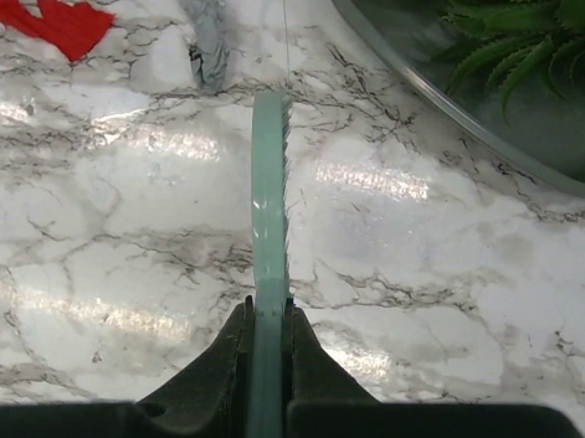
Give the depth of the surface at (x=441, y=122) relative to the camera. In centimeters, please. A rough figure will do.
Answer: 34cm
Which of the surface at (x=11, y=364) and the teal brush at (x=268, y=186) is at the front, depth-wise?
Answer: the teal brush at (x=268, y=186)
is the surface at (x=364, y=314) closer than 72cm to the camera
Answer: yes
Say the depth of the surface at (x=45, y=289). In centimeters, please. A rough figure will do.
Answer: 35cm
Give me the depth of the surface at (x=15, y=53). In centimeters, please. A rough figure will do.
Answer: 35cm
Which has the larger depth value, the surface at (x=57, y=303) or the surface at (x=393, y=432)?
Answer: the surface at (x=57, y=303)
